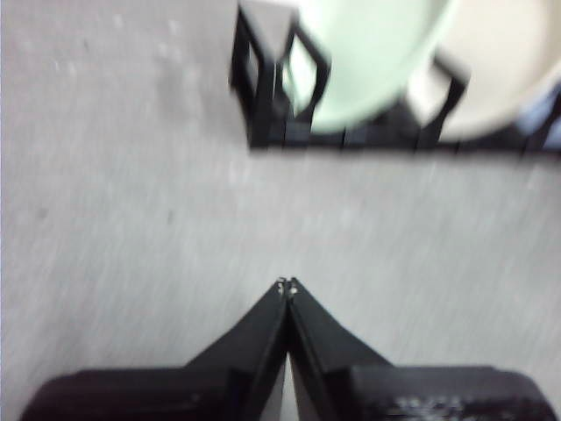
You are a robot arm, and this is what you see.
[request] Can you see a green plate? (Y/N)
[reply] Y.
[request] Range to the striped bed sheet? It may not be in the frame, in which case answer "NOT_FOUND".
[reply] NOT_FOUND
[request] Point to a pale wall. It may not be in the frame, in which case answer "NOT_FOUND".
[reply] NOT_FOUND
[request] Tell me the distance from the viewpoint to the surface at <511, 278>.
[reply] 28.6 cm from the camera.
